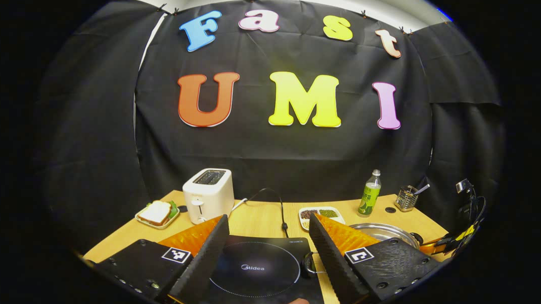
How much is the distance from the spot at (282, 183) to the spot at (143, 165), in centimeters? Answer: 72.6 cm
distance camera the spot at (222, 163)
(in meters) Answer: 0.701 m
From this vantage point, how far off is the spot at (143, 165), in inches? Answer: 25.3 in
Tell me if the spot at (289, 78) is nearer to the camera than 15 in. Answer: No
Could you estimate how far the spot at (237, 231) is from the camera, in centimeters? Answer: 41.9 cm
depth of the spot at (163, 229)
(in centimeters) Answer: 34.8 cm
